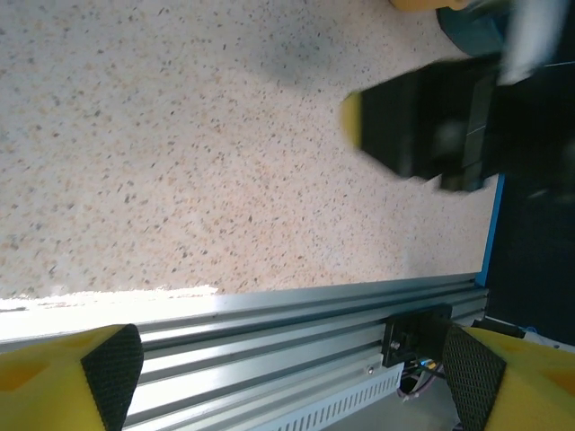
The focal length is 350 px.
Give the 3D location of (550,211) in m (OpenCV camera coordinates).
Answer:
(0.520, -0.007, 0.684)

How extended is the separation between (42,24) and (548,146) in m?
0.26

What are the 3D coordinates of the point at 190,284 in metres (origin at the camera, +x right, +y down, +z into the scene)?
(-0.072, 0.052, 0.261)

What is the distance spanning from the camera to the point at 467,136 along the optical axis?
0.16 m

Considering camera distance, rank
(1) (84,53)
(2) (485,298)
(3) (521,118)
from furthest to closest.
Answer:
(2) (485,298) > (1) (84,53) > (3) (521,118)

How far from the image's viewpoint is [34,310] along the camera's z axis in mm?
197

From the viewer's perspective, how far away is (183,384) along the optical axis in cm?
27.1

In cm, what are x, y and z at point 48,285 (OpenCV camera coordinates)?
(-13.8, 4.1, 19.9)

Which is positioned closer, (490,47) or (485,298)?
(490,47)

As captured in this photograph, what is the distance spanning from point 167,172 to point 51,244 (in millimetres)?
81

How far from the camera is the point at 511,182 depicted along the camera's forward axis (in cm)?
73.7

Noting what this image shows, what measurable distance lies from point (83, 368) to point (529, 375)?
0.09 metres

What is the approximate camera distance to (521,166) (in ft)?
0.55

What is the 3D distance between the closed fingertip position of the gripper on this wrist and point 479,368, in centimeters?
4.4

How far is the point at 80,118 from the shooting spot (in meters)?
0.20

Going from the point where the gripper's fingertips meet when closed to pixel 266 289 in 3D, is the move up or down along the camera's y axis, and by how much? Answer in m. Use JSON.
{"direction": "down", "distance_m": 0.033}

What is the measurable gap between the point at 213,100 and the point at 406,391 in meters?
0.51

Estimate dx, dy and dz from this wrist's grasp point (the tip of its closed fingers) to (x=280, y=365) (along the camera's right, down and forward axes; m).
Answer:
(-0.008, 0.114, 0.249)

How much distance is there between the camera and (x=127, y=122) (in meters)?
0.21

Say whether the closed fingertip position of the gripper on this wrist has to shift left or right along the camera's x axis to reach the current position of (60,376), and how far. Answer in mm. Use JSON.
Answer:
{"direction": "left", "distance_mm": 43}

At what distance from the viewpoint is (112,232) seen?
0.22 meters

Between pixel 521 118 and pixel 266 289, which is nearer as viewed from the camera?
pixel 521 118

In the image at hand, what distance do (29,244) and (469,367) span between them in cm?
21.5

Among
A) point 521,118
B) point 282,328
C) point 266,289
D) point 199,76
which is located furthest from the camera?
point 282,328

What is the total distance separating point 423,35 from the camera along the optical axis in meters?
0.43

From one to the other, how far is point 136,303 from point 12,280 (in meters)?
0.07

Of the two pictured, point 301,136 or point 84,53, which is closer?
point 84,53
